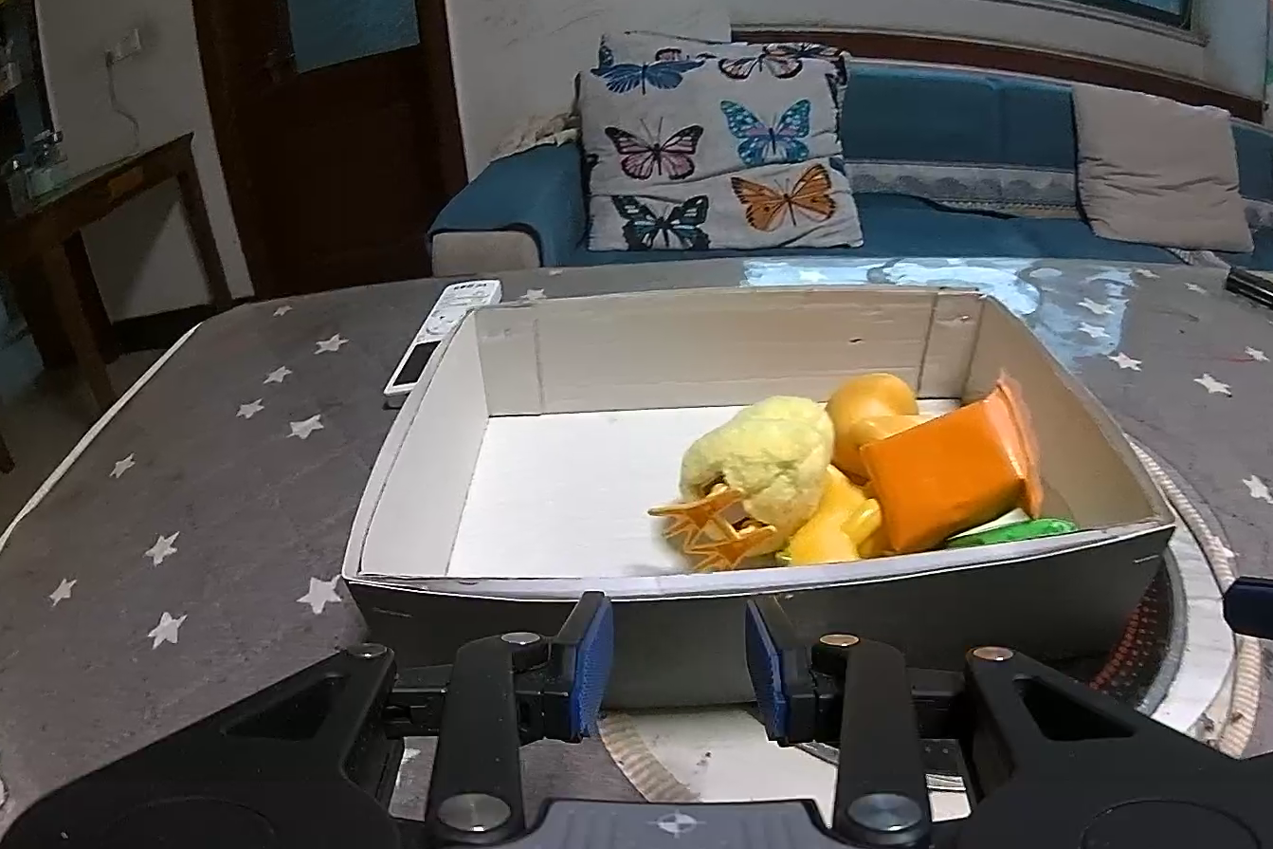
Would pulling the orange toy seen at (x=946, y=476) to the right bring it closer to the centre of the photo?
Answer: no
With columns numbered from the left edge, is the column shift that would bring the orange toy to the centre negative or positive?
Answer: negative
